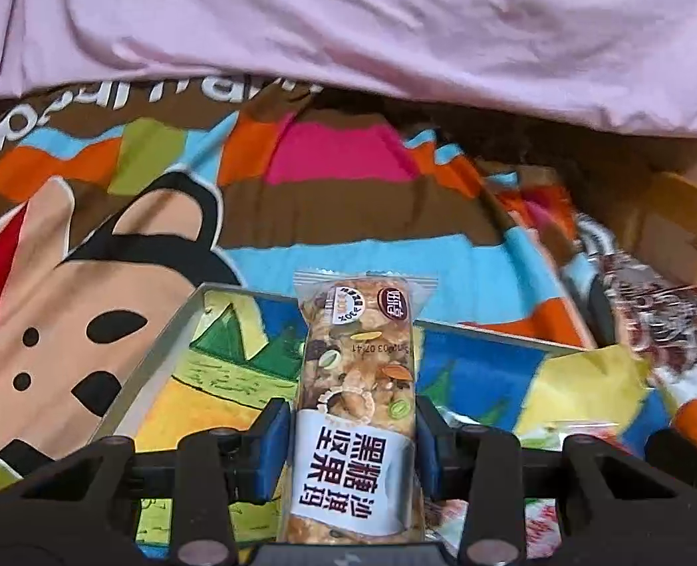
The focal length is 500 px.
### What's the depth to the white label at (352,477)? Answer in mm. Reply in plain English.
The depth is 118 mm.

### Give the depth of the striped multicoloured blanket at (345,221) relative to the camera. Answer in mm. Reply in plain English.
Looks like 434 mm.

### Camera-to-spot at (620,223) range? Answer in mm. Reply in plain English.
Roughly 616 mm from the viewpoint.

